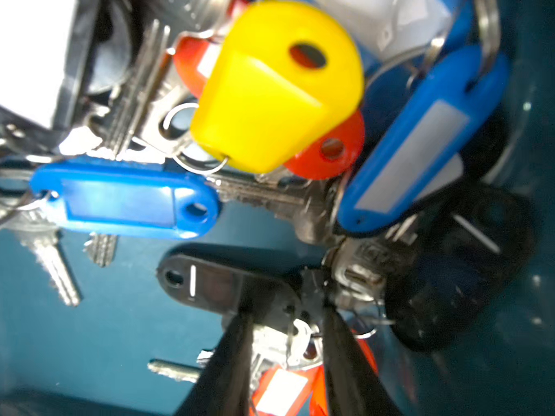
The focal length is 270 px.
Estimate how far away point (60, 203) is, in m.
0.074
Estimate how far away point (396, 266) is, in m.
0.085
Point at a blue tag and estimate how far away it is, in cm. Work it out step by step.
Location: (114, 198)
Edge pixels: (31, 189), (219, 209)
Size in pixels = sqrt((219 - 31)^2 + (209 - 189)^2) = 189 px
True size ≈ 4.8 cm
Distance = focal length * true size / size in pixels = 270 * 4.8 / 189 = 6.9 cm
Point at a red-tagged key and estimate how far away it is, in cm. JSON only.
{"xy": [195, 57], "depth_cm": 5.9}
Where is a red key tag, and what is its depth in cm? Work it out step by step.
Location: (331, 154)
Edge pixels: (301, 176), (364, 131)
Size in pixels = sqrt((364 - 301)^2 + (176 - 131)^2) = 77 px
True size ≈ 1.7 cm
Distance = focal length * true size / size in pixels = 270 * 1.7 / 77 = 6.0 cm
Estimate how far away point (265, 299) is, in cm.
9.2
